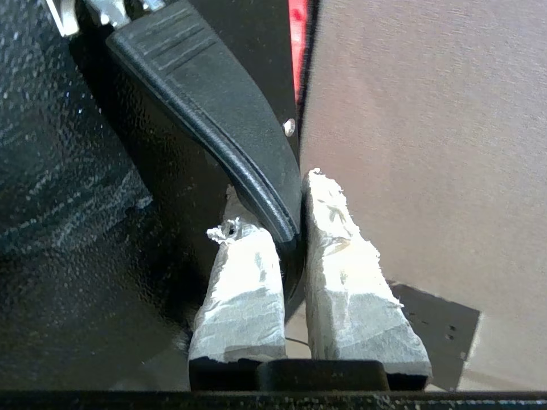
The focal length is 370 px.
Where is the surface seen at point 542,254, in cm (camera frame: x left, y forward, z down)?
(-23.0, 32.4, 4.3)

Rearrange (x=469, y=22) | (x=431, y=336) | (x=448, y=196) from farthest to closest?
1. (x=431, y=336)
2. (x=448, y=196)
3. (x=469, y=22)

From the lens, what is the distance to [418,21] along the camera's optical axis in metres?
0.263

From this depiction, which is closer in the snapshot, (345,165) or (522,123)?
(522,123)

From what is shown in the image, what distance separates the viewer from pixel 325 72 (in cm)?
31.6

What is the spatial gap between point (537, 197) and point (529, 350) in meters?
0.196

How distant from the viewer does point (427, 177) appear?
1.088ft

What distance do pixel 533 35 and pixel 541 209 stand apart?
0.450 ft

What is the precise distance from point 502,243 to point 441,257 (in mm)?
58

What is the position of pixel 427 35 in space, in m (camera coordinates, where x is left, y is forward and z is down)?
(-0.109, 0.266, -0.120)

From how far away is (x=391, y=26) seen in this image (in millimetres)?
272

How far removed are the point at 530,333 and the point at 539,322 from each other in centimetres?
2.0

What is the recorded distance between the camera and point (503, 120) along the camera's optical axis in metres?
0.276

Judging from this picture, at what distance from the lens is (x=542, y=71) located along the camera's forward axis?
248 mm

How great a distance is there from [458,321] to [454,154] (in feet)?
0.679

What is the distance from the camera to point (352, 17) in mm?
281

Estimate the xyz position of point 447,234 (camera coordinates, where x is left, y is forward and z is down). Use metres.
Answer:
(-0.164, 0.357, 0.028)

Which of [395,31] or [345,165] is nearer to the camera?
[395,31]

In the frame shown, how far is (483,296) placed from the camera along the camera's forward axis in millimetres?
382

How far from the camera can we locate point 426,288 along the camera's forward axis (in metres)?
0.412

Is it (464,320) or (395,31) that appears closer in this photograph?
(395,31)

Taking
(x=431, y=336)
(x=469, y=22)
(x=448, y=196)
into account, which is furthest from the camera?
(x=431, y=336)

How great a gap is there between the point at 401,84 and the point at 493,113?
0.227 feet
